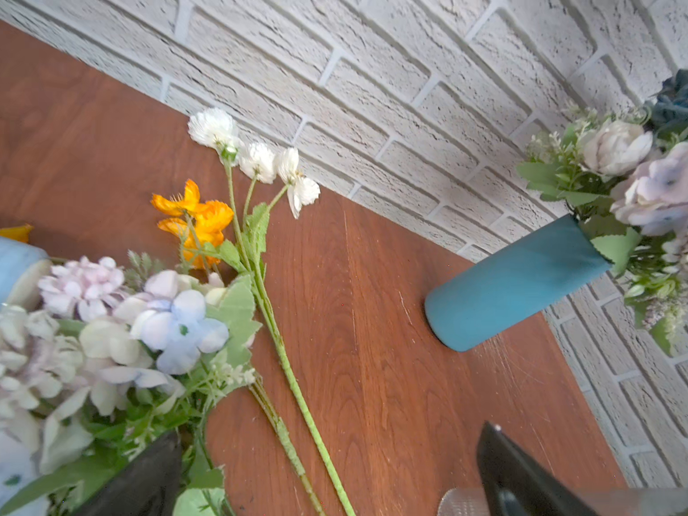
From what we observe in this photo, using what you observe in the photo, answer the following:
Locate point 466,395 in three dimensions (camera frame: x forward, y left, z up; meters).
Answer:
(0.427, -0.172, -0.184)

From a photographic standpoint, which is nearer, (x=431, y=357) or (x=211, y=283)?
(x=211, y=283)

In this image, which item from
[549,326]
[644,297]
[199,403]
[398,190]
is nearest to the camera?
[199,403]

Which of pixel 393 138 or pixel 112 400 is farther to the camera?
pixel 393 138

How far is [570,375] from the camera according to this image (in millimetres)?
665

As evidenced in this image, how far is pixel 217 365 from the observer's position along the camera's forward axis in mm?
170

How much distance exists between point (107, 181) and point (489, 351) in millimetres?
587

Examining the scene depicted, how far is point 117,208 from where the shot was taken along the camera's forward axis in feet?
0.92

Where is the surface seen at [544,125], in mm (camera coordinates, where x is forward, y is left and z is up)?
(505, -320, 198)

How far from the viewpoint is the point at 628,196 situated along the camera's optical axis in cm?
25.9

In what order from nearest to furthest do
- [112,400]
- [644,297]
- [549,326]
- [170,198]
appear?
[112,400] → [644,297] → [170,198] → [549,326]

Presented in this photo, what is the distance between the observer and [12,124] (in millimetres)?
268

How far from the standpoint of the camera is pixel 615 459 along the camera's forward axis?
2.004ft

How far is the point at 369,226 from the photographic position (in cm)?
52.5

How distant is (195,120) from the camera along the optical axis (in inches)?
14.61

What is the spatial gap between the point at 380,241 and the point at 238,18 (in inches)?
13.46

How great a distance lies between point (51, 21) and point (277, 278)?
0.38m

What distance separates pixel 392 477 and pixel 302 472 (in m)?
0.11

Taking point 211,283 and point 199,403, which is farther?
point 211,283

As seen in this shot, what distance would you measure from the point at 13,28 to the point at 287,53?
11.82 inches

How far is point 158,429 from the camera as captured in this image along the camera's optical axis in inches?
5.71

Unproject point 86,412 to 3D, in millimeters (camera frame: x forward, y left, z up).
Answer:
(138, 127, -71)

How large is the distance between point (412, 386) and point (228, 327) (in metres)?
0.28
